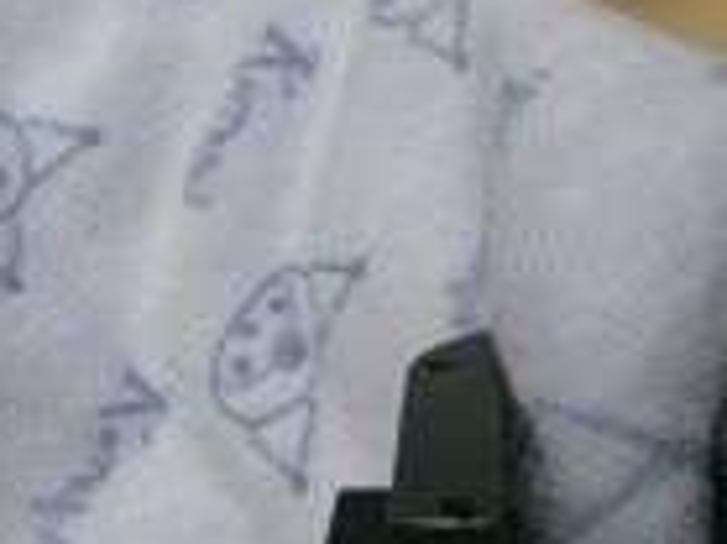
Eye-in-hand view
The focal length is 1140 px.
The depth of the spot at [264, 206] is 0.141 meters.
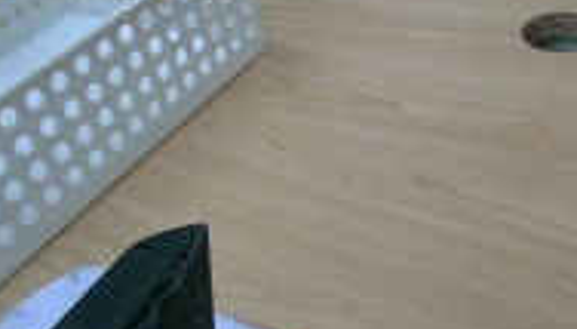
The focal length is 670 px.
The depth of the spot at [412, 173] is 0.328 meters.
